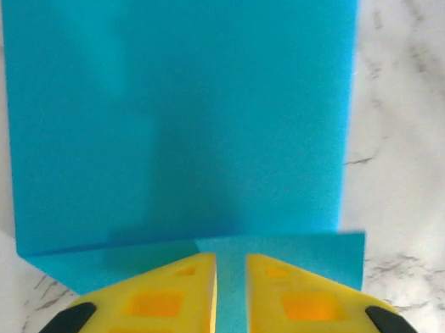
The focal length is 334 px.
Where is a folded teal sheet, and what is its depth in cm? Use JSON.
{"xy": [178, 110], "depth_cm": 9.0}
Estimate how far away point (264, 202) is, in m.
0.107
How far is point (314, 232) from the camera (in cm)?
11.9
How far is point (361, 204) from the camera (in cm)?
12.9
